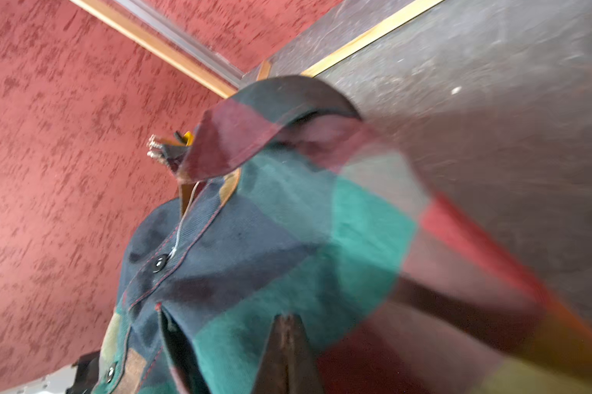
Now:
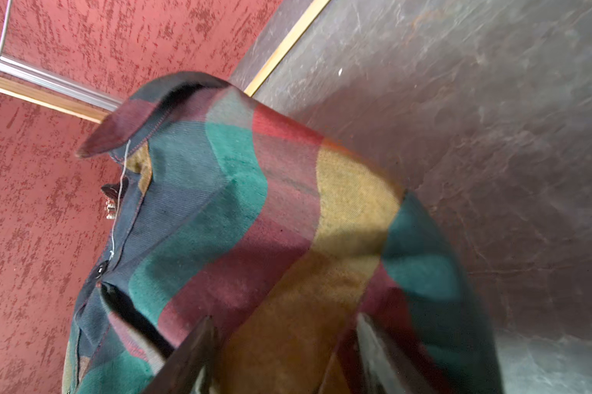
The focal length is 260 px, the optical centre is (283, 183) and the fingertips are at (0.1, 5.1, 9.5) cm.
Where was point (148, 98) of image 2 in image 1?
[263, 114]
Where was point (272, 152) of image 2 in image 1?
[445, 271]
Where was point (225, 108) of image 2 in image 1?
[378, 172]
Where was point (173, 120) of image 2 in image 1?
[281, 142]
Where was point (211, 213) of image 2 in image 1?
[300, 287]
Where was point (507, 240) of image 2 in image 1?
out of view
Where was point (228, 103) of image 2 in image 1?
[387, 168]
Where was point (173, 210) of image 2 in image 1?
[248, 237]
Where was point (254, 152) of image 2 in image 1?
[407, 249]
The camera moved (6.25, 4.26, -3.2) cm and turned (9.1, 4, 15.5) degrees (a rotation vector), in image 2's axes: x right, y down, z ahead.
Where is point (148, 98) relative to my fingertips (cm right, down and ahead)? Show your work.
Same point in image 1: (263, 114)
Lens distortion: small
With the camera's turn undone = (263, 114) rotated by (-9.1, -4, -15.5) degrees = (234, 166)
Disparity in x = 234 - 148 = 86 px
Pixels from centre = 234 - 283 = -49 px
Depth = (focal length * move right - pixels from centre * move ahead) / disparity = (260 * 6.25 - (-49) * (-3.2)) / 86 = (1625 - 156.8) / 86 = 1468.2 / 86 = 17.1 cm
Right of the camera ~ -8.9 cm
Down from the camera ~ -5.2 cm
From the fingertips = (right, down, depth) - fingertips = (-8.9, -5.2, 17.1) - (0.1, 5.1, 9.5) = (-9.0, -10.3, 7.6) cm
Would closing now pinch that exact spot? no
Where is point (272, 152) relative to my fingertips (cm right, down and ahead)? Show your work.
Same point in image 1: (445, 271)
Lens distortion: small
With the camera's turn undone = (445, 271) rotated by (-9.1, -4, -15.5) degrees = (452, 268)
Disparity in x = 452 - 272 = 180 px
Pixels from centre = 452 - 283 = 169 px
Depth = (focal length * move right - pixels from centre * move ahead) / disparity = (260 * 6.25 - 169 * (-3.2)) / 180 = (1625 - (-540.8)) / 180 = 2165.8 / 180 = 12.0 cm
Right of the camera = (x - centre x) * depth / focal length = (272 - 283) * 12.0 / 260 = -0.5 cm
Down from the camera = (y - centre y) * depth / focal length = (152 - 183) * 12.0 / 260 = -1.4 cm
From the fingertips = (right, down, depth) - fingertips = (-0.5, -1.4, 12.0) - (0.1, 5.1, 9.5) = (-0.6, -6.5, 2.5) cm
Would closing now pinch that exact spot? no
